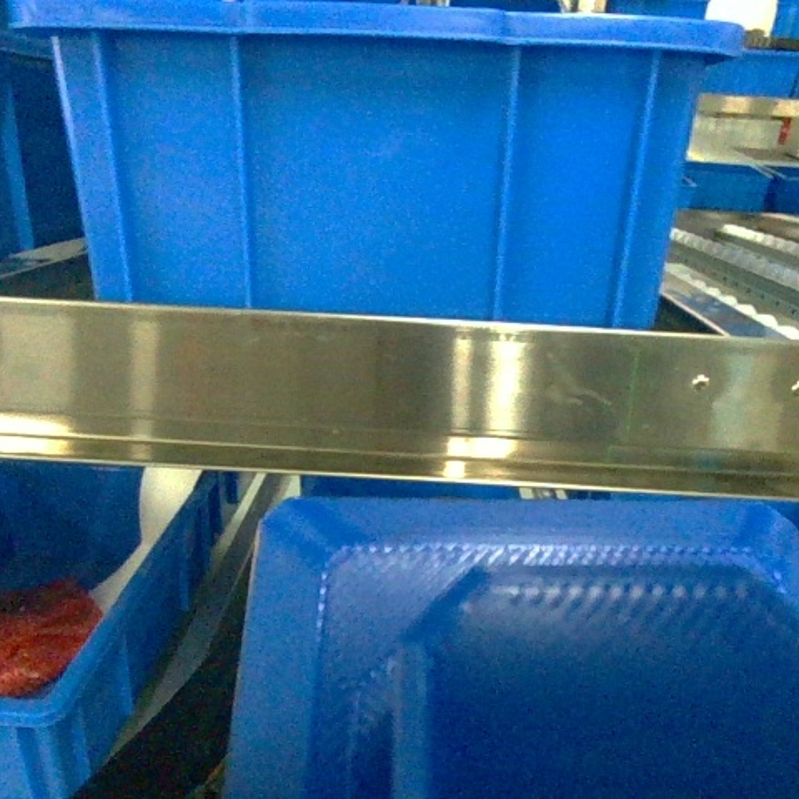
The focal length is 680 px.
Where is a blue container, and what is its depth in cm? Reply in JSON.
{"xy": [305, 129], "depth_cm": 32.4}
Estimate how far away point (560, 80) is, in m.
0.317
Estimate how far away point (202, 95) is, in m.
0.320
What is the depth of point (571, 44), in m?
0.306
